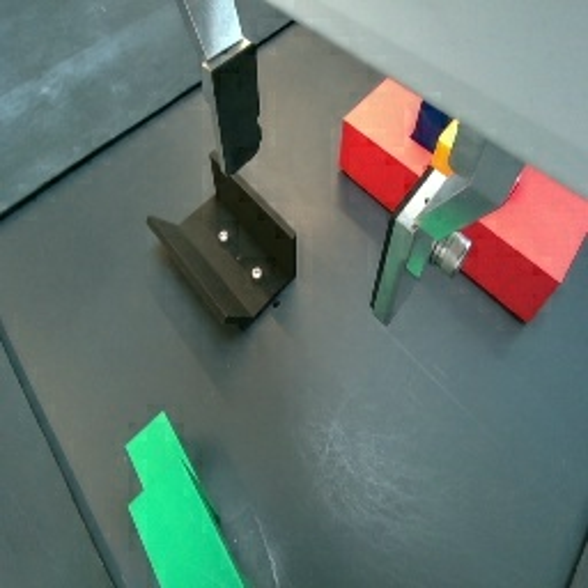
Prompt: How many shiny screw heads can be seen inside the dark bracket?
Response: Two

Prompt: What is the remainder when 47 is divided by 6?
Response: The remainder is 5.

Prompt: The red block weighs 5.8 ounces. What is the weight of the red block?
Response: The red block weighs 5.8 ounces.

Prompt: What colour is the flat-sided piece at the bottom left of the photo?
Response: The piece at the bottom left is green.

Prompt: Based on this photo, what's the distance between the spot @ [226, 253] and the point at [143, 412]? Round it. Spell it out.
Response: Fourteen centimetres

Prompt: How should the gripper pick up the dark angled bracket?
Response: Grip one upright wall gently

